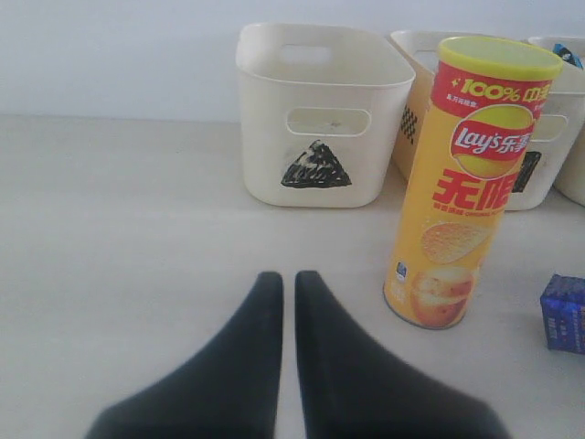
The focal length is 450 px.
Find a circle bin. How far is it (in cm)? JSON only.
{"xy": [324, 89], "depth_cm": 38.5}
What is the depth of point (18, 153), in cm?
53.3
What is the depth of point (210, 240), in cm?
42.0
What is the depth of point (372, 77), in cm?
54.3
